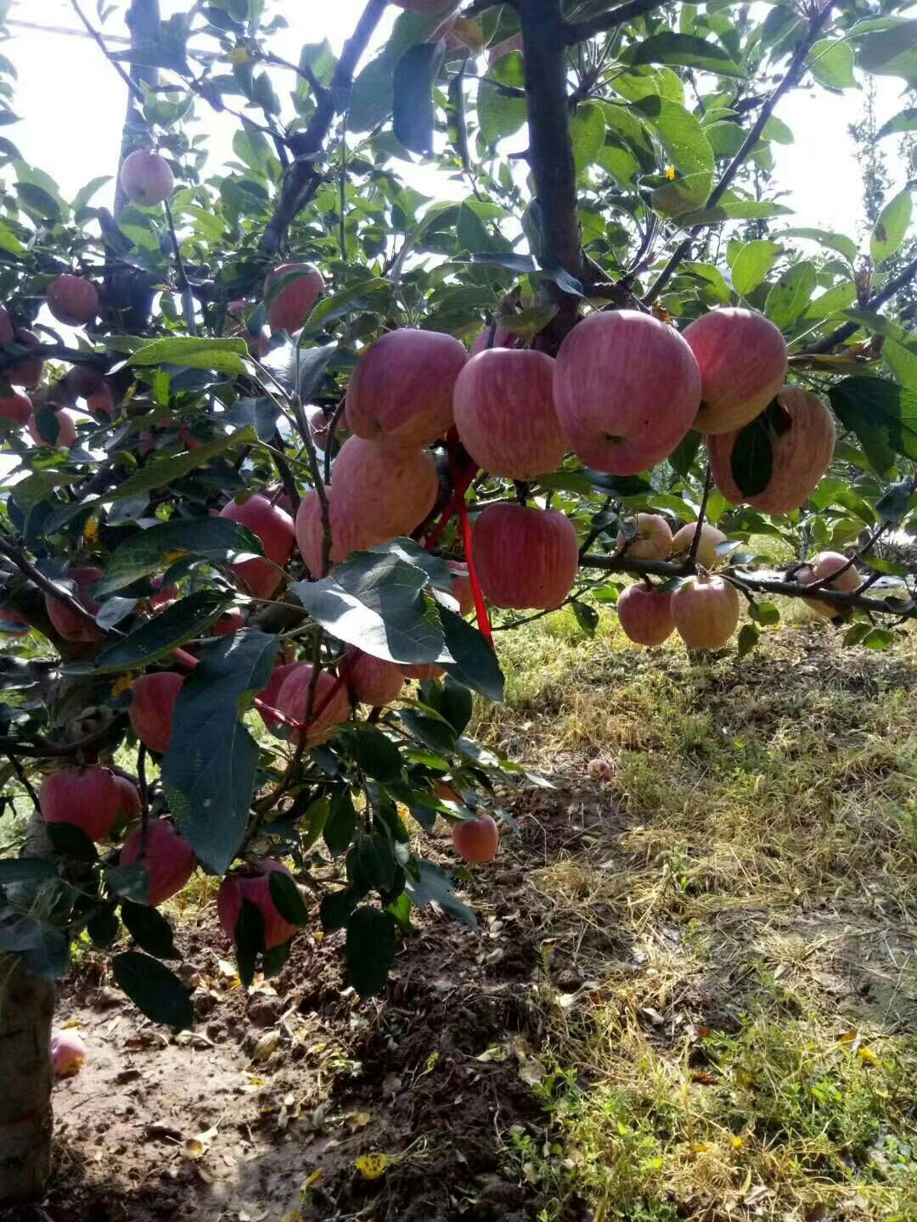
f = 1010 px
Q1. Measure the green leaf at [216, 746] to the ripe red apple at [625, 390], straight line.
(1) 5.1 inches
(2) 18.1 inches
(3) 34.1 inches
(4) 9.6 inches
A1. (4)

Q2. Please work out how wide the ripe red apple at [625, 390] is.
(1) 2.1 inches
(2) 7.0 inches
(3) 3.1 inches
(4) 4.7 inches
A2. (3)

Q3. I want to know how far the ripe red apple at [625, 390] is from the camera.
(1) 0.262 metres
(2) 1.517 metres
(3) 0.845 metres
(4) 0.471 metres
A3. (4)

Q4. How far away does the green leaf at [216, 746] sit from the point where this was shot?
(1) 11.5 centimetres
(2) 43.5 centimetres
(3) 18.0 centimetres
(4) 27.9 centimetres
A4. (2)

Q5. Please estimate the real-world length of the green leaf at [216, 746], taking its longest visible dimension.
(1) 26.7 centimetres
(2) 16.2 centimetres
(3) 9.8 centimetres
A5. (3)

